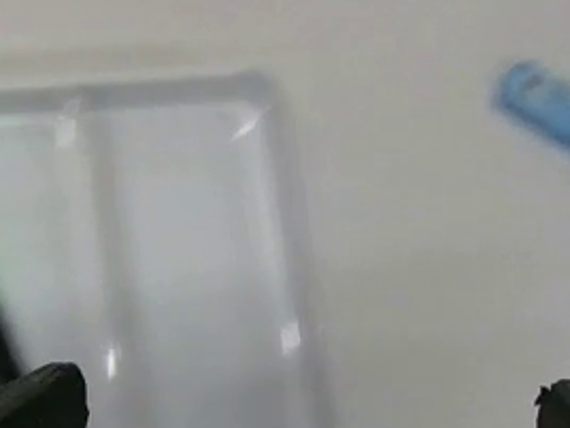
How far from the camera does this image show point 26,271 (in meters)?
0.353

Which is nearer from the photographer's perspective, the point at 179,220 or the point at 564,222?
the point at 179,220

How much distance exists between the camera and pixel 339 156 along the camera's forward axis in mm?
405

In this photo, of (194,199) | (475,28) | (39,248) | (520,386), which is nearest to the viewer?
(39,248)

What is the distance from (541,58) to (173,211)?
0.215 m

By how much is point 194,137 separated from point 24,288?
3.91 inches

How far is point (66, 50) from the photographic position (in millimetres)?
378

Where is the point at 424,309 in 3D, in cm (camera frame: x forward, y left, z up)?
(40.2, -6.8, -4.7)

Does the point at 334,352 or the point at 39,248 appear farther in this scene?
the point at 334,352

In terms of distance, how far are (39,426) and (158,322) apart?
236mm

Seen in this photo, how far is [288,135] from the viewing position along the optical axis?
39.9cm

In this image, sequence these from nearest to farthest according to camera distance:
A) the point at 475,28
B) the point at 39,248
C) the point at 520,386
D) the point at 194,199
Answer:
the point at 39,248, the point at 194,199, the point at 520,386, the point at 475,28

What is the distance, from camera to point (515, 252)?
42.2 cm

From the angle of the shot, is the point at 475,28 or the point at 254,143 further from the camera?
the point at 475,28

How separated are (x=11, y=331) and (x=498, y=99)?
0.262 meters

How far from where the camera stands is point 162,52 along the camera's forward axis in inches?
15.35

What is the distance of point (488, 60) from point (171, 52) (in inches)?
6.43

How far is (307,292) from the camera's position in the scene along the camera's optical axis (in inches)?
15.22

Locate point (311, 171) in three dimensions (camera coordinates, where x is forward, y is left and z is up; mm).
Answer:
(399, -13, 19)

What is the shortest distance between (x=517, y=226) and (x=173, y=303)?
0.593ft

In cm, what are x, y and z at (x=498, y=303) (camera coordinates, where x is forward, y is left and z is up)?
(41.4, -10.8, -4.5)

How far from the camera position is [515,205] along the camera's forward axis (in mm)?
427

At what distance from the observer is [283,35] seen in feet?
1.338
